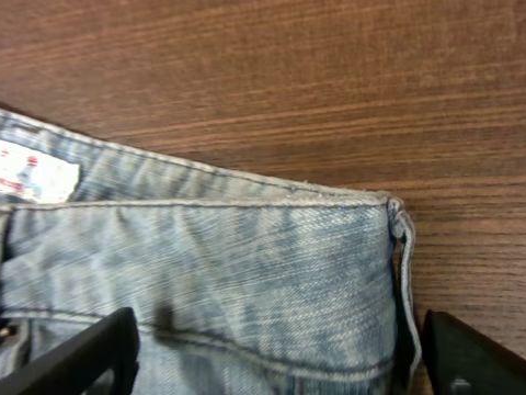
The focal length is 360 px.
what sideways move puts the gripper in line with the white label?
9 centimetres left.
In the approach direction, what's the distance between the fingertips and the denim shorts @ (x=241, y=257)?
1 centimetre.
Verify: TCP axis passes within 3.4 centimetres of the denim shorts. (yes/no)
Yes.
